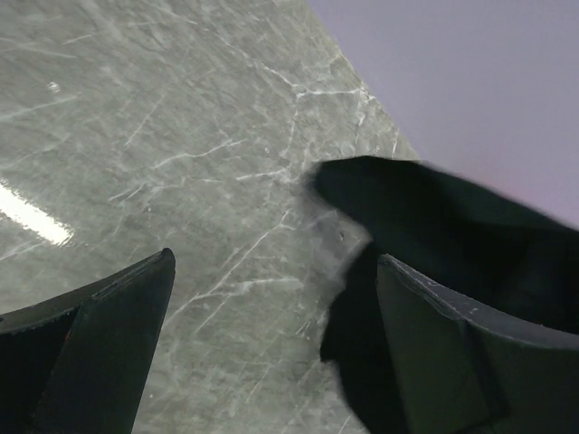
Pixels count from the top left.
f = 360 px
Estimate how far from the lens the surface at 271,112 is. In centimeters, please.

about 48.9 centimeters

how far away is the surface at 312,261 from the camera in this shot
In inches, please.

about 19.6 inches

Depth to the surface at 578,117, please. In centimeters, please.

about 55.0 centimeters

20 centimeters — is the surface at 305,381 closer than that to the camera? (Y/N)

N

